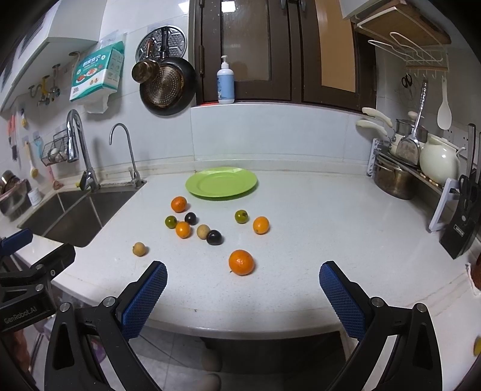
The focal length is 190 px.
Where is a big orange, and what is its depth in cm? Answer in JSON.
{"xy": [241, 261], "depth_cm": 26.9}
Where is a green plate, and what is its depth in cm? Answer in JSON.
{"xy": [221, 181], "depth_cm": 58.1}
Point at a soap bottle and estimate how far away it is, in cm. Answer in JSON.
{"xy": [226, 74], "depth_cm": 50.3}
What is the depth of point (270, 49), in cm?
49.8
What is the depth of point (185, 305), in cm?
23.1
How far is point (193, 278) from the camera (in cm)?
27.3
